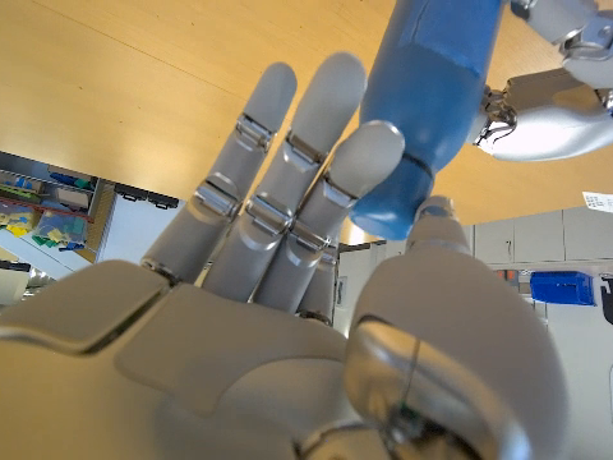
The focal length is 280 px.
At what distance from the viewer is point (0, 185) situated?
155.22 inches

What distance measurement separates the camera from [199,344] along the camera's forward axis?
62 mm

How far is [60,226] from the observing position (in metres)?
4.327

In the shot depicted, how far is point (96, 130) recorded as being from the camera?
33.18 inches

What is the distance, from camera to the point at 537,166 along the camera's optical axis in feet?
2.395

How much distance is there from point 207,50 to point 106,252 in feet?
17.267

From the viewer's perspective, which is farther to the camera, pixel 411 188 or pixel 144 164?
pixel 144 164

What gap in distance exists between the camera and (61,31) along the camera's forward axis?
0.528 metres

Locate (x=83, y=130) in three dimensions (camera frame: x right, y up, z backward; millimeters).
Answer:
(-650, 266, -852)

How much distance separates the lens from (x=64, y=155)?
1.036 m

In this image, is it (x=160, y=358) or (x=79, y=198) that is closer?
(x=160, y=358)

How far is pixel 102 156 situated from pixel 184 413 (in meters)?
1.203

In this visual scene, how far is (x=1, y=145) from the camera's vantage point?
102.1cm

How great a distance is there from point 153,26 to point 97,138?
550 mm

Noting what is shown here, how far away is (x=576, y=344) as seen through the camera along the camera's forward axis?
9.159ft

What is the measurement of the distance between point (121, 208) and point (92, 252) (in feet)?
2.780

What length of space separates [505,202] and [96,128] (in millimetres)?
1287

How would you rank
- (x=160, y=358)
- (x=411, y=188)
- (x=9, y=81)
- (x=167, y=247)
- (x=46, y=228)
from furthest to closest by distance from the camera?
(x=46, y=228) → (x=9, y=81) → (x=411, y=188) → (x=167, y=247) → (x=160, y=358)

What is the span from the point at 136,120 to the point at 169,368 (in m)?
0.881

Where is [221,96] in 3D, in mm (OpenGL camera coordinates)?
(-186, 271, -637)

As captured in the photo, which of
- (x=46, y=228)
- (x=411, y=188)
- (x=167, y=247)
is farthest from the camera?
(x=46, y=228)

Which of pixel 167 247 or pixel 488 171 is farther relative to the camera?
pixel 488 171

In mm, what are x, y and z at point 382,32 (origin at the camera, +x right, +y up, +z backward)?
(120, 287, -451)
